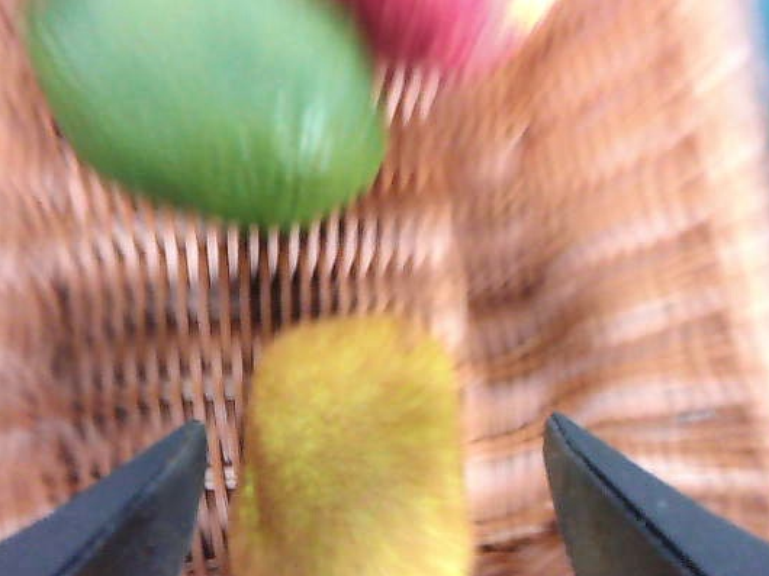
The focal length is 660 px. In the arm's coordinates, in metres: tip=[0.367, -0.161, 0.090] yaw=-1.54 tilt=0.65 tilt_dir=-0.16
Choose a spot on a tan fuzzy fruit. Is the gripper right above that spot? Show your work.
Tan fuzzy fruit: at (354, 475)
Spot straight below the gripper: (370, 440)
Error right in the picture ≈ -0.003 m
Error up in the picture ≈ -0.007 m
Picture right, in the arm's axes = (cos(yaw), sin(yaw)) = (cos(-1.54), sin(-1.54)) = (0.031, -1.000)
Picture up, in the arm's axes = (-sin(yaw), cos(yaw)) = (1.000, 0.031)
Move = error right × picture right + error up × picture up = -0.003 × (0.031, -1.000) + (-0.007) × (1.000, 0.031) = (-0.007, 0.003) m
Target = tip + move = (0.367, -0.161) + (-0.007, 0.003) = (0.360, -0.158) m
Distance to move = √((-0.007)² + 0.003²) = 0.008 m
Lined up (within 0.02 m)? 0.008 < 0.02, so yes
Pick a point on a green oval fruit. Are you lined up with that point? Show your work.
Green oval fruit: at (208, 89)
Spot straight below the gripper: (370, 440)
Error right in the picture ≈ -0.036 m
Error up in the picture ≈ 0.071 m
Picture right, in the arm's axes = (cos(yaw), sin(yaw)) = (cos(-1.54), sin(-1.54)) = (0.031, -1.000)
Picture up, in the arm's axes = (-sin(yaw), cos(yaw)) = (1.000, 0.031)
Move = error right × picture right + error up × picture up = -0.036 × (0.031, -1.000) + 0.071 × (1.000, 0.031) = (0.070, 0.038) m
Target = tip + move = (0.367, -0.161) + (0.070, 0.038) = (0.437, -0.123) m
Distance to move = √(0.070² + 0.038²) = 0.080 m
Lined up (within 0.02 m)? 0.080 ≥ 0.02, so no
